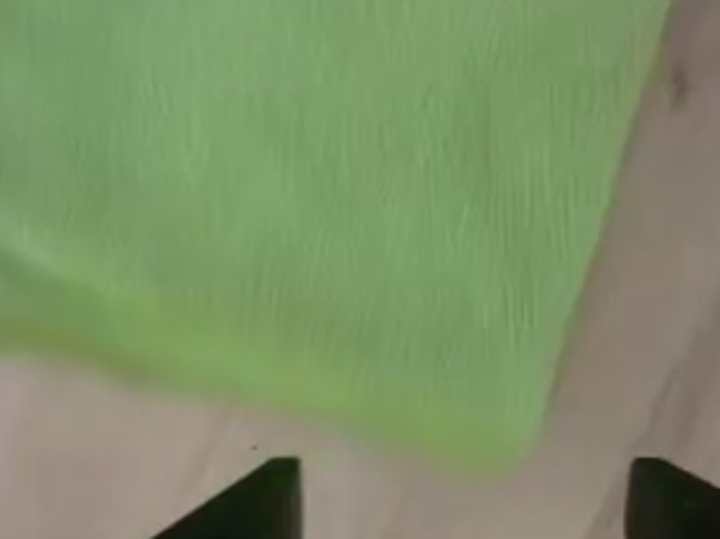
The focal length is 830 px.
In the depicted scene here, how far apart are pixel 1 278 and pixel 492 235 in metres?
0.117

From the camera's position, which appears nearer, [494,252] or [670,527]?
[670,527]

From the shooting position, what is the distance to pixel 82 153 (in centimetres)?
19.6

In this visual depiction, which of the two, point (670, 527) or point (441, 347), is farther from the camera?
point (441, 347)

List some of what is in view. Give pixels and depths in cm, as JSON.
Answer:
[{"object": "towel", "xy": [278, 136], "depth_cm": 19.5}]

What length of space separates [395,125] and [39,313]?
9.6 cm

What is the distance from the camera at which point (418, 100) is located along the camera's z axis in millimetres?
194

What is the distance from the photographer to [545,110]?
193 millimetres

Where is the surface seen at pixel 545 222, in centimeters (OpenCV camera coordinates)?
(4.4, -1.1, 19.5)

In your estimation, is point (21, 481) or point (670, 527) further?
point (21, 481)

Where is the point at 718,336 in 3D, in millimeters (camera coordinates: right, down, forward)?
(87, 16, 196)

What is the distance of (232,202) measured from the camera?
7.71 inches

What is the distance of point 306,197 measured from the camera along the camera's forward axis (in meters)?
0.196

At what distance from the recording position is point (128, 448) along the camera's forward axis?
201mm

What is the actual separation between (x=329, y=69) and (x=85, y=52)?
0.182ft

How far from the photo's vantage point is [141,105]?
195 mm

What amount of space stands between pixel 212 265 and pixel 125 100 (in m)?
0.042

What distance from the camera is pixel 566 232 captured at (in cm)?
19.5
